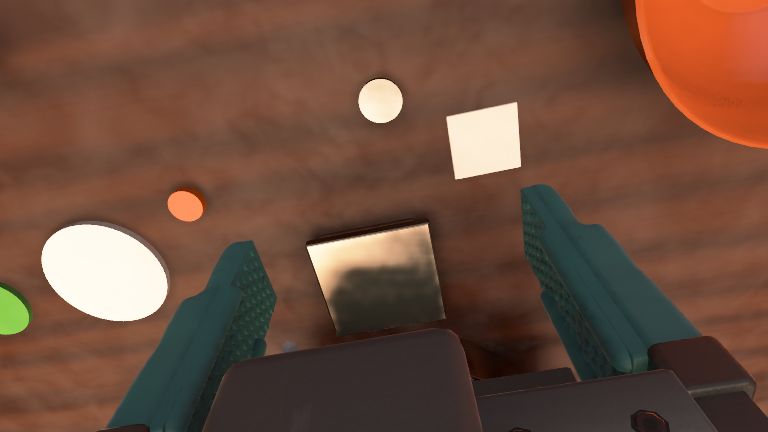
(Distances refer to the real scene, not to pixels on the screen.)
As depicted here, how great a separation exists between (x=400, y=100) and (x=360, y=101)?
27 mm

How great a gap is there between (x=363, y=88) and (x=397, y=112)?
2.8 cm

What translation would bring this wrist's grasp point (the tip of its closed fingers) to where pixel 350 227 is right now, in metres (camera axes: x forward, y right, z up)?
(0.193, -0.029, 0.002)

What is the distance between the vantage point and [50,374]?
429mm

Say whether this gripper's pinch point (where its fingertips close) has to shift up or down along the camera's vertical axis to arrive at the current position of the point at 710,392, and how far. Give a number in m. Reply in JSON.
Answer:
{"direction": "down", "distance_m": 0.018}

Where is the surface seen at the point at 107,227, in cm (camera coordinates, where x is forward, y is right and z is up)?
(34.1, -21.8, -0.9)

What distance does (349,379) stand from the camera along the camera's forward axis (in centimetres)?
5.0

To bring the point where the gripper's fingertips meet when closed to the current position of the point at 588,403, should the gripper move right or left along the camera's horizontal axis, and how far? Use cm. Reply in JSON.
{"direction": "right", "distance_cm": 2.8}

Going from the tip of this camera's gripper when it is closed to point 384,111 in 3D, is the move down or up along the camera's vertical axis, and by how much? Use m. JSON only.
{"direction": "up", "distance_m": 0.083}

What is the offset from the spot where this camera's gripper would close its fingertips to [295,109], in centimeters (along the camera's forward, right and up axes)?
(14.6, -6.4, 8.6)

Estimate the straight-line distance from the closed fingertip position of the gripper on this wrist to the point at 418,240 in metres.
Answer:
0.18

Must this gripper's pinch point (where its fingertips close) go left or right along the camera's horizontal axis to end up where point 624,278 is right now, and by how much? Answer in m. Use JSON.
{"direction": "right", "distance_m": 0.052}

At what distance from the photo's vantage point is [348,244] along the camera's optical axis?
34.1 centimetres

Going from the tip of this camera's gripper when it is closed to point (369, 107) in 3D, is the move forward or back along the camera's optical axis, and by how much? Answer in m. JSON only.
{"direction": "forward", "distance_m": 0.141}

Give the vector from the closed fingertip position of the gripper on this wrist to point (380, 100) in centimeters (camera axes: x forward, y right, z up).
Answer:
(13.9, -0.5, 9.0)

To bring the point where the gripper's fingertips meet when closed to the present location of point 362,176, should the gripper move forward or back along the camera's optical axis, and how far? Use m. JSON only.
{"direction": "forward", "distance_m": 0.171}

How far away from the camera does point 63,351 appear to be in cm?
41.4

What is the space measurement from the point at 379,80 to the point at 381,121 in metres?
0.03

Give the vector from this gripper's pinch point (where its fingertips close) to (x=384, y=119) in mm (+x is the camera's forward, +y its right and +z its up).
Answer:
(145, -2, 78)

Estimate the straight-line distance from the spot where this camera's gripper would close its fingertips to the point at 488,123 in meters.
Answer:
0.18
